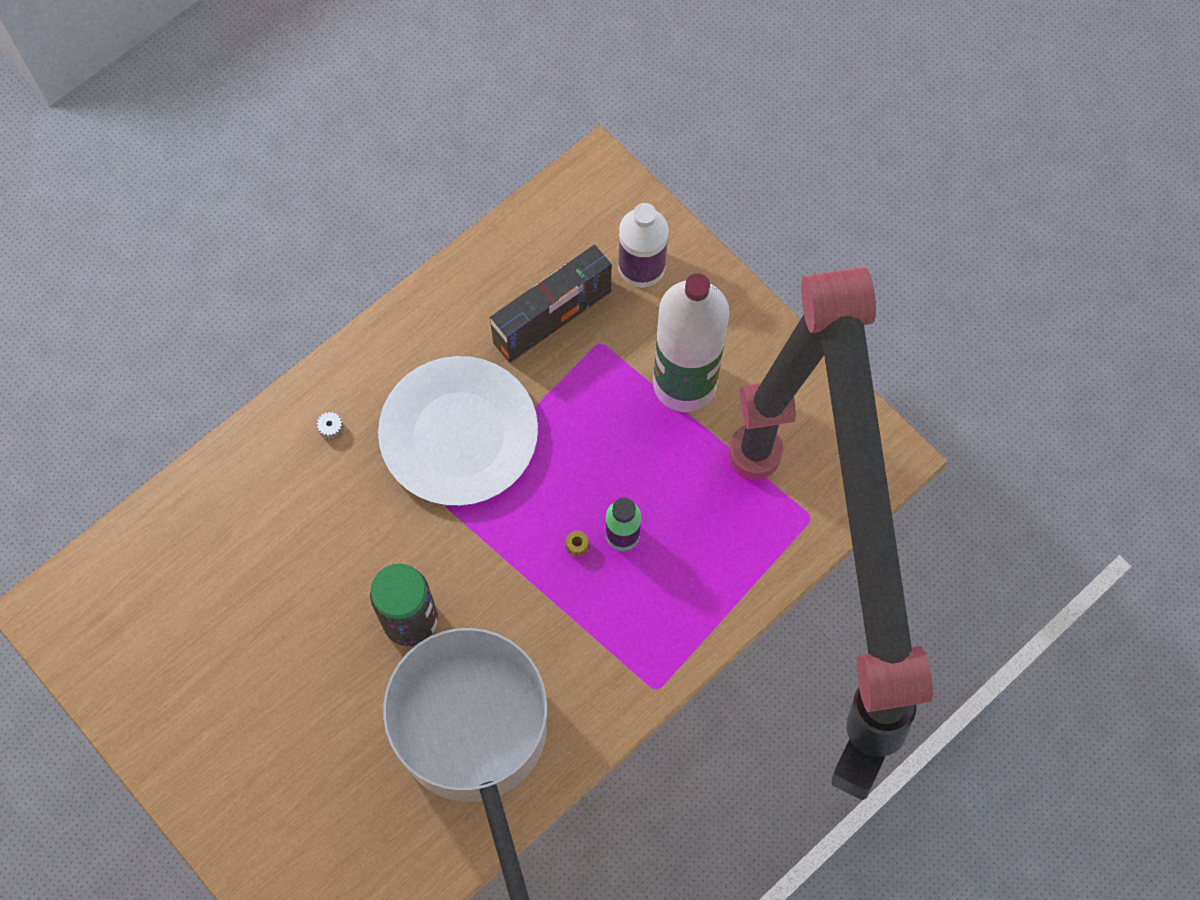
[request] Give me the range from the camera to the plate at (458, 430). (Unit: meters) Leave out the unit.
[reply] 2.33
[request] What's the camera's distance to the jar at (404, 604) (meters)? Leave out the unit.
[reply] 2.10
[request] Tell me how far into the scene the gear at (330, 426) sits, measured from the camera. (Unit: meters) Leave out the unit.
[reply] 2.31
